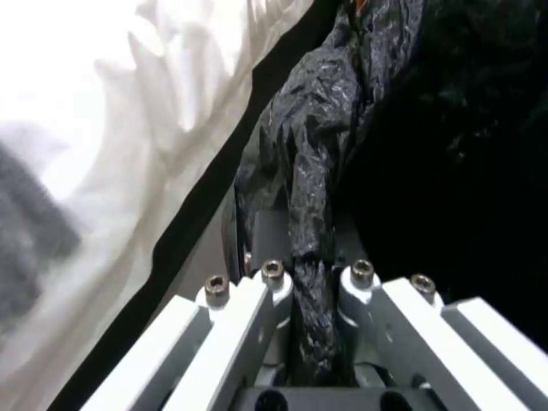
(1) Camera-to-pixel <215, 257> range, in centimeters?
Solution: 54.8 cm
(2) Identify whichever of pixel <281, 205> and pixel <162, 93> lies farther from the camera.
Solution: Pixel <162, 93>
(3) If you measured straight from pixel <162, 93> to pixel <127, 174> with a ruler, what would you get, in centimeters?
Solution: 8.5 cm
(4) Estimate how far pixel <299, 111> lies from pixel <245, 25> in the physical scene. Give it in centimeters.
Solution: 37.7 cm
(5) Would you say pixel <245, 25> lies more than 70 cm from where the camera is? Return a boolean.
Solution: False
(6) what is distance of pixel <79, 334> to the camera
Give it in centimeters.
Solution: 26.7 cm
(7) What's the depth of pixel <299, 111> in this frame, in centimeters?
Solution: 11.4 cm
